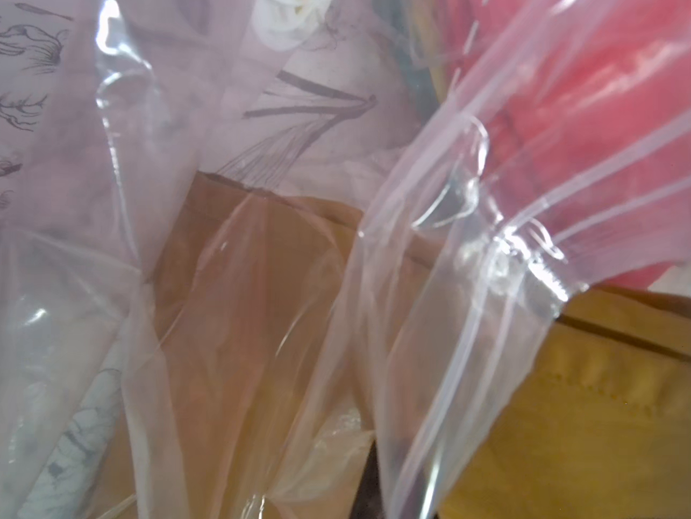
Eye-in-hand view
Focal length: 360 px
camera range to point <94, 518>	22.8 cm.
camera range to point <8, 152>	24.6 cm.
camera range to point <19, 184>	24.4 cm.
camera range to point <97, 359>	24.1 cm.
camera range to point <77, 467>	23.1 cm.
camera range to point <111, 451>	23.6 cm.
